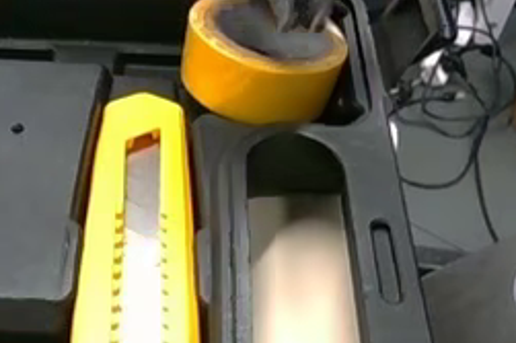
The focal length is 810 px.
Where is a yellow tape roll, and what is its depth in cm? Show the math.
Pixel: (262, 60)
Endpoints: (186, 37), (331, 89)
Size in pixels = √((331 - 186)² + (89 - 37)²) = 154 px
Physical size ≈ 4.4 cm
Depth = focal length · physical size / size in pixels = 810 · 4.4 / 154 = 23.1 cm
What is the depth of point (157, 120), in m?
0.233
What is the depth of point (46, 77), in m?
0.239
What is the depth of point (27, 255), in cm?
19.9
